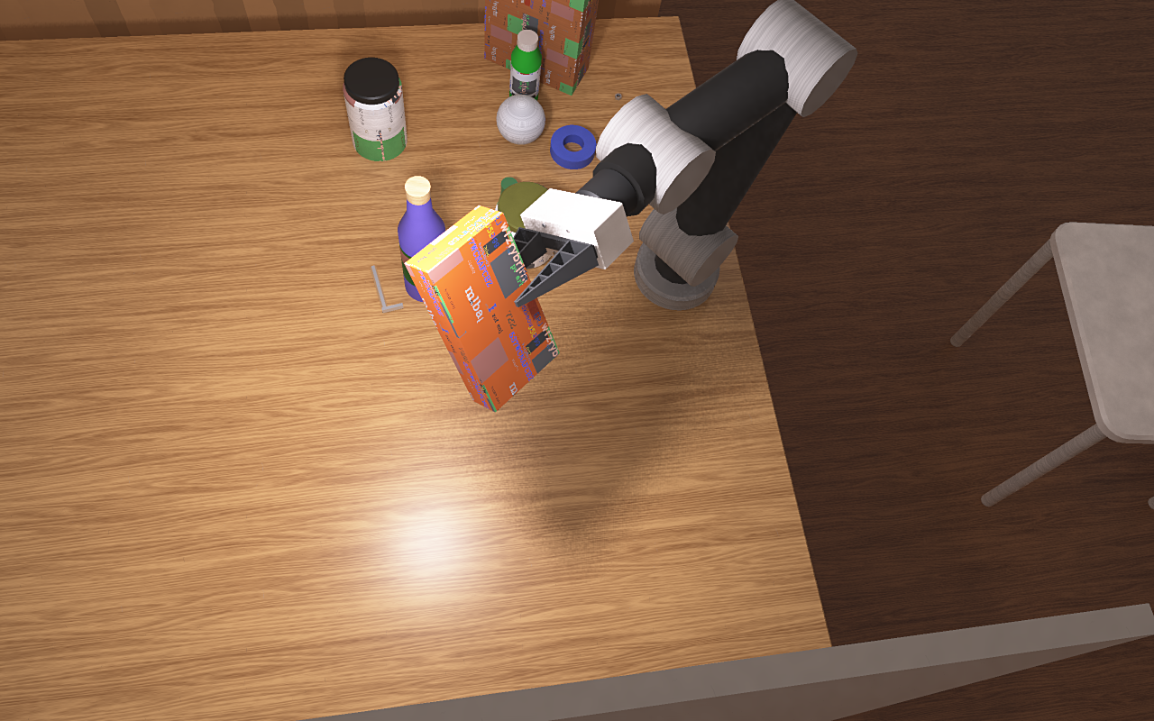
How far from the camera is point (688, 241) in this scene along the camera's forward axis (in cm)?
125.6

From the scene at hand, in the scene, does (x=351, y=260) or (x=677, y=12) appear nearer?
(x=351, y=260)

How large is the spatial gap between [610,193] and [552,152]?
1.551 feet

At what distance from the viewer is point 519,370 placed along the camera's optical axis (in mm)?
976

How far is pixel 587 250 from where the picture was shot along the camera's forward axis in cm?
95.6

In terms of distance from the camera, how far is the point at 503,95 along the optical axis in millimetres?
1502

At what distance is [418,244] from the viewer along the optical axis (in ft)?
3.956

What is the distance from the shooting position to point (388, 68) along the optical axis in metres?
1.325

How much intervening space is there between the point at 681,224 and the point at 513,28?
0.437 metres

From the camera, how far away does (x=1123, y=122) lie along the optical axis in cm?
256.8

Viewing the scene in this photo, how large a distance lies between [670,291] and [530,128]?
323mm

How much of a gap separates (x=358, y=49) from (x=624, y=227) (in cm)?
74.6

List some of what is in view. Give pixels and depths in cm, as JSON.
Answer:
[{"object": "box", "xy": [483, 306], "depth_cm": 91.6}, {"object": "hex key", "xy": [381, 294], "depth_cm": 132.6}]

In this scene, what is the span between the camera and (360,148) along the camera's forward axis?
140.5 cm

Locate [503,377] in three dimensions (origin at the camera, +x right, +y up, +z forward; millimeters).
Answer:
(-73, -17, 963)

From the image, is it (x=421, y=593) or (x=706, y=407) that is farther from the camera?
(x=706, y=407)

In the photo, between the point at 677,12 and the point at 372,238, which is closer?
the point at 372,238

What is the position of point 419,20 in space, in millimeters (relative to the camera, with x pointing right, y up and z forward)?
(-279, 603, 1710)
